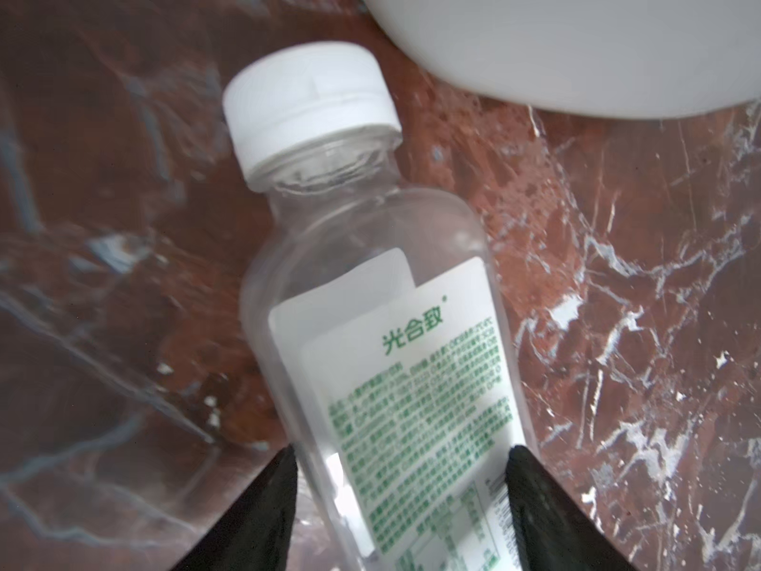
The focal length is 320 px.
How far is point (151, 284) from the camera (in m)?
0.091
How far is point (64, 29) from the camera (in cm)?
7.9
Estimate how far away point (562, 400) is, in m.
0.160
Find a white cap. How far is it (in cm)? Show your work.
Pixel: (310, 92)
Endpoints: (227, 125), (383, 77)
Size in the image = √((383 - 227)² + (125 - 77)²) = 163 px
True size ≈ 3.6 cm
Distance from the camera = focal length · true size / size in the image = 320 · 3.6 / 163 = 7.1 cm
